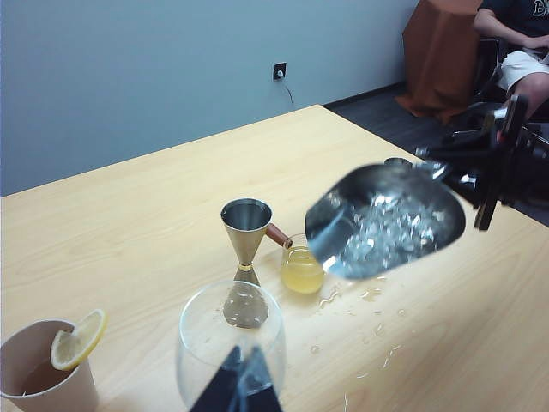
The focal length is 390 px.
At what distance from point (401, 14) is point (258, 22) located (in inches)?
49.93

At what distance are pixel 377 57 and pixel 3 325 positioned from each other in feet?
9.46

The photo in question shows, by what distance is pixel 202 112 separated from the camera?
2110 millimetres

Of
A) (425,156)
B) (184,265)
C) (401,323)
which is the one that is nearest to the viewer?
(425,156)

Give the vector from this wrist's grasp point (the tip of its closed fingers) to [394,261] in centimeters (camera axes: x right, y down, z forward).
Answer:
(11.0, 1.1, 25.4)

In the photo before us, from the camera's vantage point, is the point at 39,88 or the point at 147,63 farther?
the point at 147,63

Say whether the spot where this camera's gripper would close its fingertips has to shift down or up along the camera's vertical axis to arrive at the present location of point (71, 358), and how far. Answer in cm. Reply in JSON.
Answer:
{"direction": "down", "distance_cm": 9.0}

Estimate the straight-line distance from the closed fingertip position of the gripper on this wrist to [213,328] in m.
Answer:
0.16

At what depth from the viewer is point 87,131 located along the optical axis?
1.76m

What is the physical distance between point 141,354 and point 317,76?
238.4cm

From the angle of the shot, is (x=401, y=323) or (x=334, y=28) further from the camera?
(x=334, y=28)

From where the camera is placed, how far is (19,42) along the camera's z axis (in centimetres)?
141.4

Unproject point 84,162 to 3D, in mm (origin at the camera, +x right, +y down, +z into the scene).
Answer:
(-922, -208, 1828)

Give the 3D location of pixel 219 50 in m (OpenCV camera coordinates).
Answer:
(-0.316, -0.792, 1.973)

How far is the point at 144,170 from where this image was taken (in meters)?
0.72

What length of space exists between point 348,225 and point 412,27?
294.2cm

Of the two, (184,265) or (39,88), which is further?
(39,88)

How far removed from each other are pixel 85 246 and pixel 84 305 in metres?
0.11

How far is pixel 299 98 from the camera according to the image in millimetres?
2546

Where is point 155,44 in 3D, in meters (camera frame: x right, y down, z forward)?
(-0.562, -0.726, 1.745)

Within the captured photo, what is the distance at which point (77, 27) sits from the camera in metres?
1.51

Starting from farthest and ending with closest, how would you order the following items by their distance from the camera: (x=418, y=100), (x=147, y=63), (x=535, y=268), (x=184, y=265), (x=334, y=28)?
(x=418, y=100), (x=334, y=28), (x=147, y=63), (x=535, y=268), (x=184, y=265)

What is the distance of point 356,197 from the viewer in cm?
39.8

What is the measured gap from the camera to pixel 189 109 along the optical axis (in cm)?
204.1

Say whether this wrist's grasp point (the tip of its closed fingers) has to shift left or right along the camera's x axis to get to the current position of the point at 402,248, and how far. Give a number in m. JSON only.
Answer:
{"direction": "right", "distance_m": 0.121}

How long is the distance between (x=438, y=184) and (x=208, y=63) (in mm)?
1801

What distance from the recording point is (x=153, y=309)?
0.49 metres
